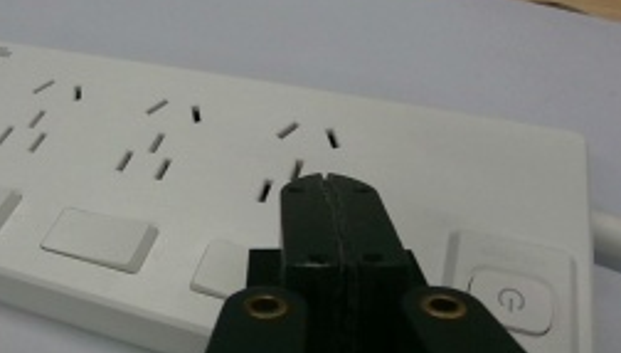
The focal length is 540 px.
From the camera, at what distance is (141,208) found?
142 mm

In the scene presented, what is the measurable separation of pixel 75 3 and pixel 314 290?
23.1 cm

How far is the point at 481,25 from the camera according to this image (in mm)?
227

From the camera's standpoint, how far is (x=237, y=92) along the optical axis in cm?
16.9

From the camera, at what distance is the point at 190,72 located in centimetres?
17.7

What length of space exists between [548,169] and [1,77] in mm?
177

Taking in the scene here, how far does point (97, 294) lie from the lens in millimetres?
127

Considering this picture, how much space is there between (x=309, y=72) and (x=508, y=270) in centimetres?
11.6

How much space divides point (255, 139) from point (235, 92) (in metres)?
0.022

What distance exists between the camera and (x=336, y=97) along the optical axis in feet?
0.548

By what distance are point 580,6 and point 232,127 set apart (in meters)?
0.202

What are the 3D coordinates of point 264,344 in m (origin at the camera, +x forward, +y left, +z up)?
(0.064, 0.006, -0.020)

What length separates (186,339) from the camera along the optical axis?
0.126 metres

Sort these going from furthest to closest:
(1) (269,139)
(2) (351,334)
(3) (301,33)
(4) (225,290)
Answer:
(3) (301,33)
(1) (269,139)
(4) (225,290)
(2) (351,334)

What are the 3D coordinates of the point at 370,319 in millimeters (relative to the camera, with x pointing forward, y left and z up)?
(77, -9, -21)

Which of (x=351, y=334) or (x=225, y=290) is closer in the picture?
(x=351, y=334)

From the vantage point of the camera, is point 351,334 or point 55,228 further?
point 55,228

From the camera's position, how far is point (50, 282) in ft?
0.424

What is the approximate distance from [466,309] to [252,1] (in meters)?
0.206

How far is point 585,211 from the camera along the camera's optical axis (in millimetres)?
138

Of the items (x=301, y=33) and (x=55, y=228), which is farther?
(x=301, y=33)

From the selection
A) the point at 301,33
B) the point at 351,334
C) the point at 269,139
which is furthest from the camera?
the point at 301,33

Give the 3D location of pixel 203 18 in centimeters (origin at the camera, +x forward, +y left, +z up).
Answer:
(23.9, 4.8, 7.1)
